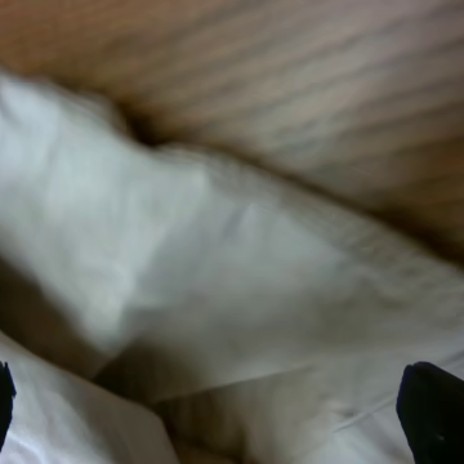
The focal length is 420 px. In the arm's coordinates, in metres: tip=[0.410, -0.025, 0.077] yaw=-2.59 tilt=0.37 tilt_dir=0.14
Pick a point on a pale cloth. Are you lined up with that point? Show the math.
Pale cloth: pixel (241, 303)
Where the gripper would land: (276, 262)
Error right in the picture ≈ -0.014 m
Error up in the picture ≈ -0.022 m
Picture right, in the arm's axes = (cos(yaw), sin(yaw)) = (cos(-2.59), sin(-2.59)) = (-0.852, -0.524)
Picture up, in the arm's axes = (-sin(yaw), cos(yaw)) = (0.524, -0.852)
Move = error right × picture right + error up × picture up = -0.014 × (-0.852, -0.524) + (-0.022) × (0.524, -0.852) = (0.000, 0.026) m
New position = tip + move = (0.410, -0.025) + (0.000, 0.026) = (0.410, 0.001) m
Length of the move = √(0.000² + 0.026²) = 0.026 m
Lined up (within 0.02 m)? 0.026 ≥ 0.02, so no
